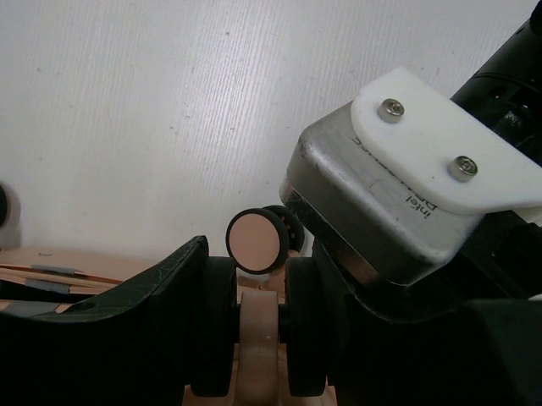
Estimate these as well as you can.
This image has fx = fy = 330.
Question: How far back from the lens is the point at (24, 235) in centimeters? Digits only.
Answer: 33.6

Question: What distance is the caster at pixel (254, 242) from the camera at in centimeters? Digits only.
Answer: 26.8

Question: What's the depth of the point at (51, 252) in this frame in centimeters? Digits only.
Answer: 33.1

